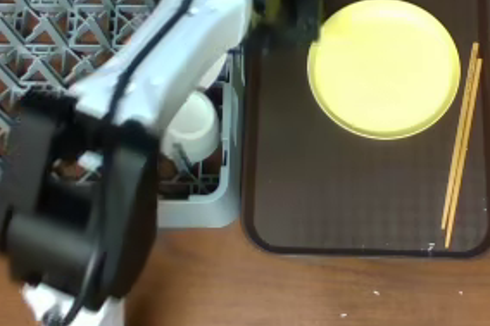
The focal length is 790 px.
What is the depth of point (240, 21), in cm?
62.9
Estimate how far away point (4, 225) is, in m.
0.514
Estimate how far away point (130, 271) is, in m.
0.527
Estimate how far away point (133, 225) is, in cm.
49.7
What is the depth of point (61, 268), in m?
0.518
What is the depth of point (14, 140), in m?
0.497
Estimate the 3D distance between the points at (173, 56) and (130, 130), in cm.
8.3
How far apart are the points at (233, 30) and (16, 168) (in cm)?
20.5
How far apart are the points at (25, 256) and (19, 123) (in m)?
0.094
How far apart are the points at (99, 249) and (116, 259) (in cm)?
1.4
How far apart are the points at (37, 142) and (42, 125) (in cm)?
1.2
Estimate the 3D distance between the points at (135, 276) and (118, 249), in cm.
5.3
